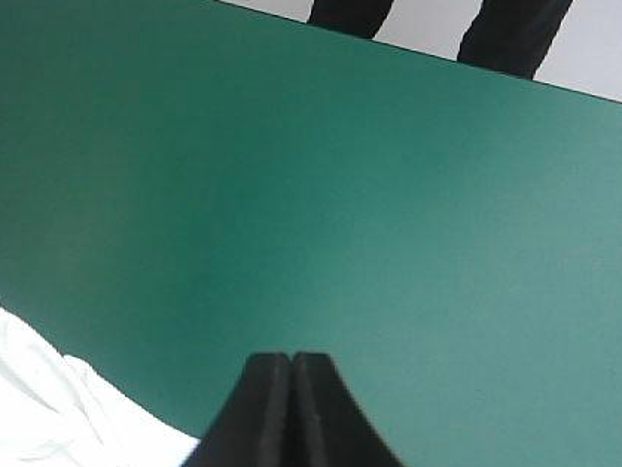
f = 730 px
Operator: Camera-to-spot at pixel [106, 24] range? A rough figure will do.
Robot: 668 millimeters
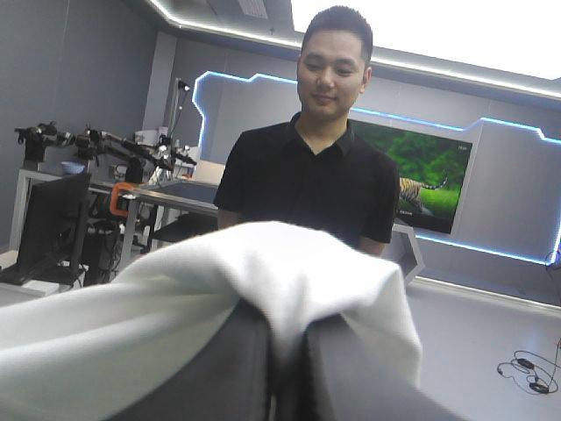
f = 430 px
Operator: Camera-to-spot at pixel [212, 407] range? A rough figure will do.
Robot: 62 millimeters
